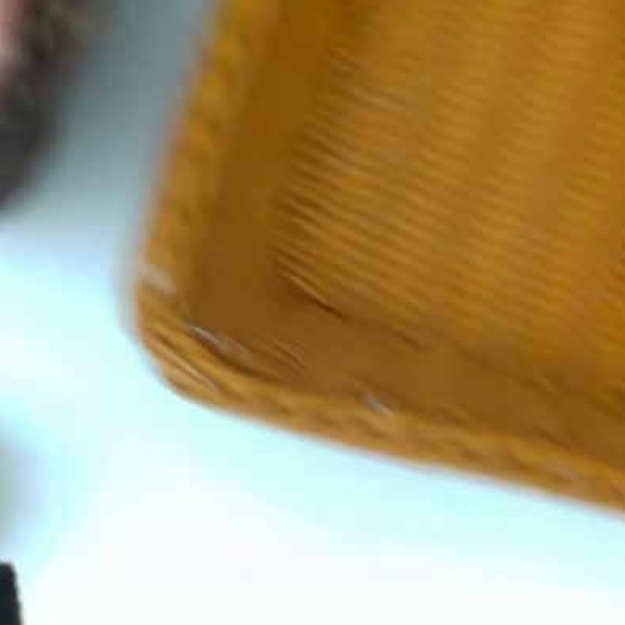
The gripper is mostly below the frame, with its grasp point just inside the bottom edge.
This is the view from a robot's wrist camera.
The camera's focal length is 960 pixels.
forward reach from the gripper tips to the tan basket near (441, 185)	9.1 inches
side shift to align with the tan basket near (441, 185)	right by 1.4 inches
